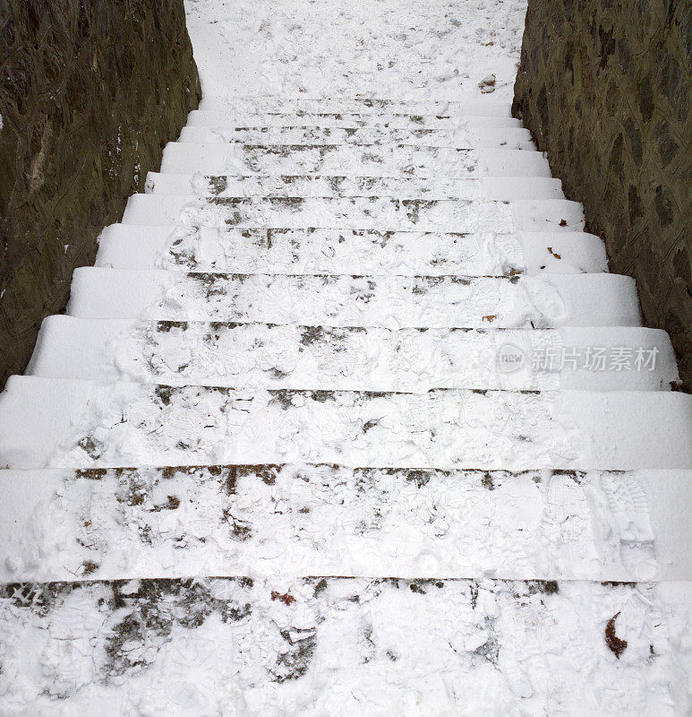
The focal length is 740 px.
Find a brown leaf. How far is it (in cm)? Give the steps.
Location: (614, 637)
Opposite edges: (610, 617), (619, 659)
Size in the image = sqrt((619 - 610)**2 + (659 - 617)**2) = 43 px
Physical size ~ 8.0 cm
Distance from the camera = focal length * physical size / size in the image = 740 * 8.0 / 43 = 137.7 cm
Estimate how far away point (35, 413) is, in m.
1.750
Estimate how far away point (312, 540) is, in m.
1.541
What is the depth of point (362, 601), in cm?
145.7
